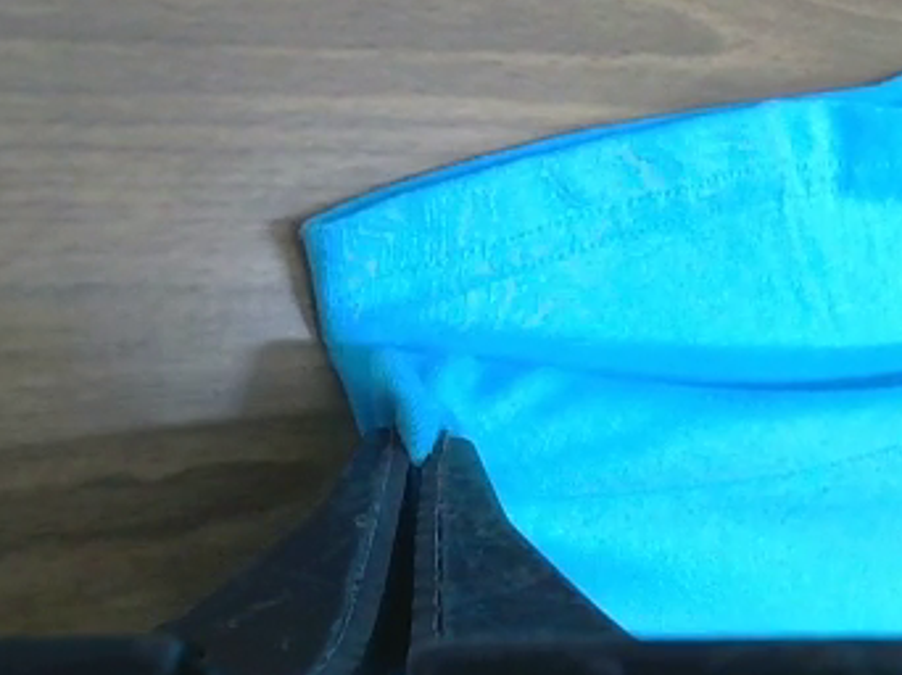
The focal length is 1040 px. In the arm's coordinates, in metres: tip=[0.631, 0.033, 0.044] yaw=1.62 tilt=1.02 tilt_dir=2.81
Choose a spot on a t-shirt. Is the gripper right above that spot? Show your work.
T-shirt: pixel (750, 357)
Spot straight below the gripper: (372, 444)
Error right in the picture ≈ 0.083 m
Error up in the picture ≈ 0.014 m
Picture right, in the arm's axes = (cos(yaw), sin(yaw)) = (cos(1.62), sin(1.62)) = (-0.049, 0.999)
Picture up, in the arm's axes = (-sin(yaw), cos(yaw)) = (-0.999, -0.049)
Move = error right × picture right + error up × picture up = 0.083 × (-0.049, 0.999) + 0.014 × (-0.999, -0.049) = (-0.018, 0.082) m
New position = tip + move = (0.631, 0.033) + (-0.018, 0.082) = (0.613, 0.115) m
Length of the move = √((-0.018)² + 0.082²) = 0.084 m
Lined up (within 0.02 m)? 0.084 ≥ 0.02, so no
